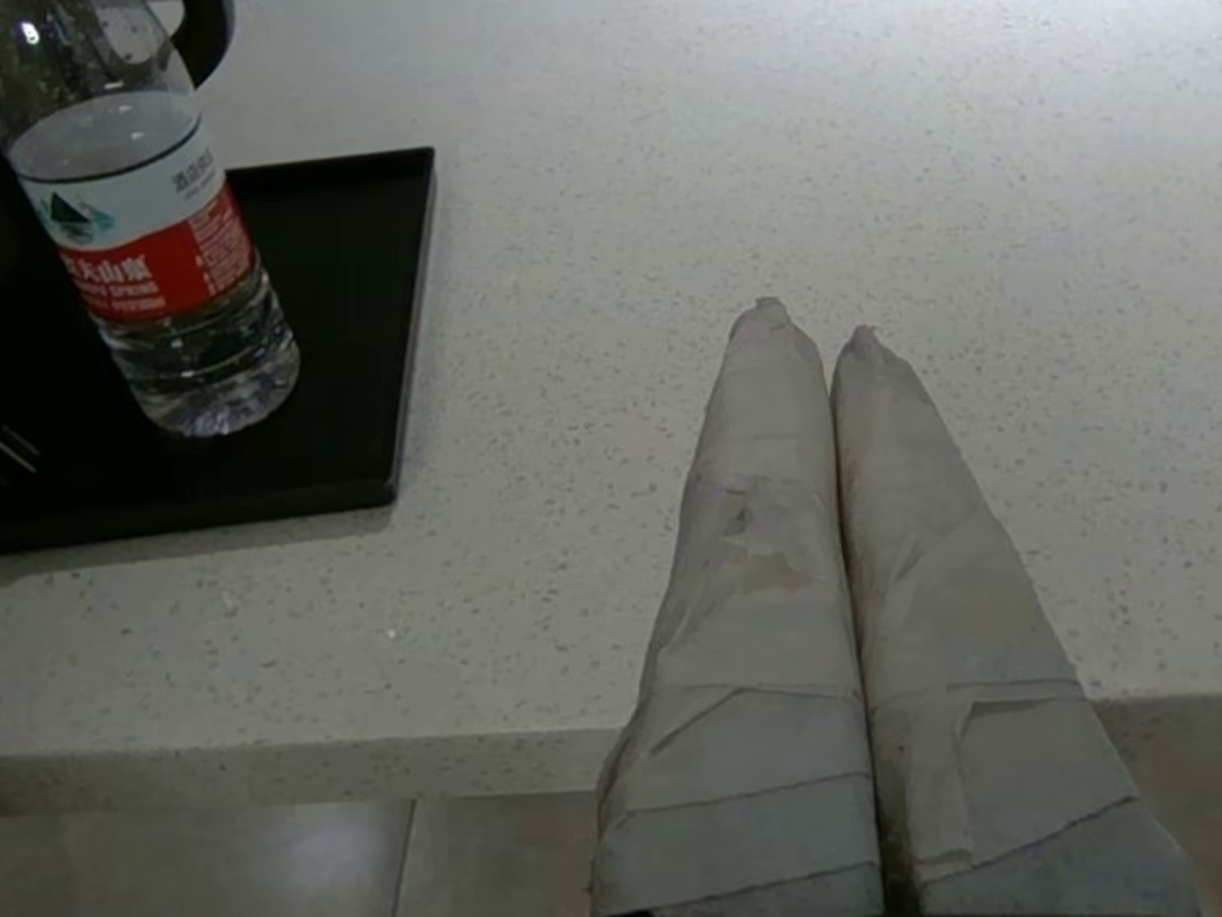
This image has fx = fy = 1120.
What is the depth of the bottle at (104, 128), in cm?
36.6
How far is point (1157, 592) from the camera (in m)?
0.376
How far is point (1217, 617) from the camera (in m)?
0.368
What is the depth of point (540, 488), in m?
0.422
